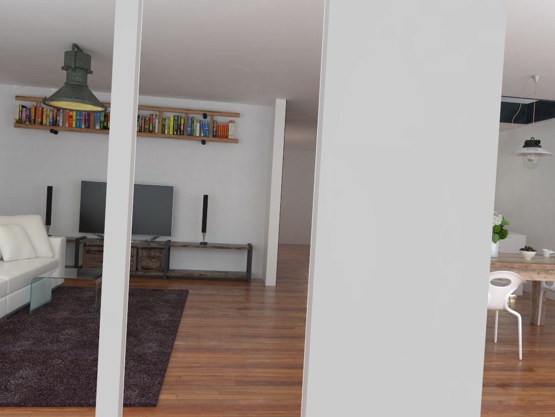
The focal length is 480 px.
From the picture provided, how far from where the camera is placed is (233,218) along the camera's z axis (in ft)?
22.8

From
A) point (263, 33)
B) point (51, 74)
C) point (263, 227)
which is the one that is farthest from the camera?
point (263, 227)

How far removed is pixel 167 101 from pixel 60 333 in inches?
153

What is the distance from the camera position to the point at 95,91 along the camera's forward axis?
21.7 feet

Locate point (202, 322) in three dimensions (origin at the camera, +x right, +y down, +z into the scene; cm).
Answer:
(-69, 105, 444)

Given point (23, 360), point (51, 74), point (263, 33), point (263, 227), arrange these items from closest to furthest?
point (23, 360), point (263, 33), point (51, 74), point (263, 227)

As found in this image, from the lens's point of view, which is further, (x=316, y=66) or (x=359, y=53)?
(x=316, y=66)

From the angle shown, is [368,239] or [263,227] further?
[263,227]

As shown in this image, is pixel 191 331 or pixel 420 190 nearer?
pixel 420 190

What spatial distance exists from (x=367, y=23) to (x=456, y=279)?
3.83ft

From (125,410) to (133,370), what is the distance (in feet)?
1.76

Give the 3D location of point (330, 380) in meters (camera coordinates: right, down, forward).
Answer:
(0.23, 0.73, 2.05)

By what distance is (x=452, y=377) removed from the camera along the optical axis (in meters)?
2.12

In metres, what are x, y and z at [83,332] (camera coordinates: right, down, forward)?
(-1.56, 0.99, 3.85)

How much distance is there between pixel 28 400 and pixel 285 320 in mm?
2543

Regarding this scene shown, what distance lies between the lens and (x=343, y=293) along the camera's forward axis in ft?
6.71

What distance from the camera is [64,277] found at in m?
4.34

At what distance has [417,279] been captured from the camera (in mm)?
2085

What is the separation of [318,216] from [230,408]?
133 centimetres

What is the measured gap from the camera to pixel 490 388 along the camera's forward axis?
3.19 metres

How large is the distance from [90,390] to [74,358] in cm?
58

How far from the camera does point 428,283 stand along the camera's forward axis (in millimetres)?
2092

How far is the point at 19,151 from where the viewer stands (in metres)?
6.55
